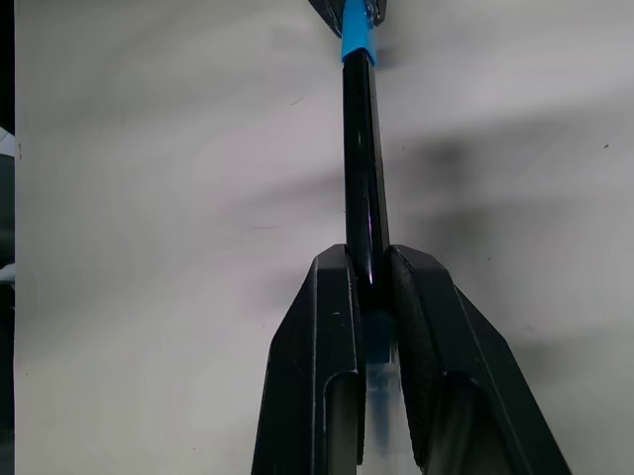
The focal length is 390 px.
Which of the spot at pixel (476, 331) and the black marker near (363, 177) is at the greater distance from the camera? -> I'd go with the black marker near (363, 177).
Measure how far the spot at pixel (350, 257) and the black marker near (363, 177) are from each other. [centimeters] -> Close to 2.5 cm.
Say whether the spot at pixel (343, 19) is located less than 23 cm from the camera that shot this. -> yes
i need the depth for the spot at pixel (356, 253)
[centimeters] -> Looks like 9.3 cm.
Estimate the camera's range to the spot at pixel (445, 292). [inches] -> About 2.8 in from the camera.
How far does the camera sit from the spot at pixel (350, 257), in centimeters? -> 8.6 cm or so.
